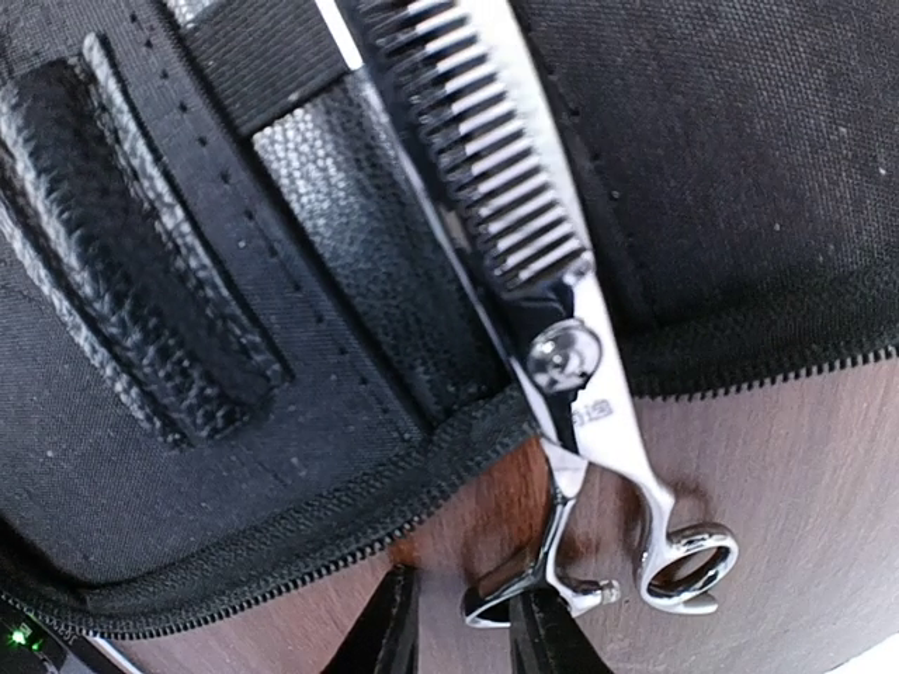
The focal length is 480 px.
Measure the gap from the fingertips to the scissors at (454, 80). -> 0.094 m
